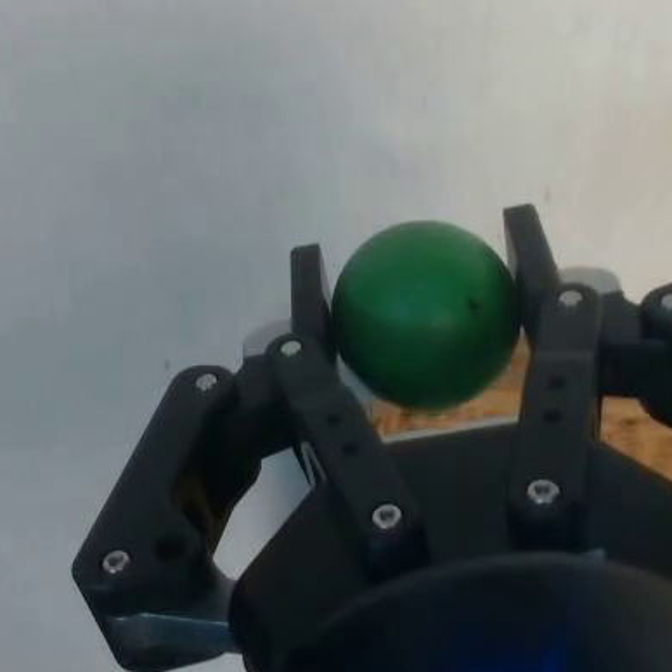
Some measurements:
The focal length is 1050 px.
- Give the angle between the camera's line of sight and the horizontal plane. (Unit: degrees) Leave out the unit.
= 51
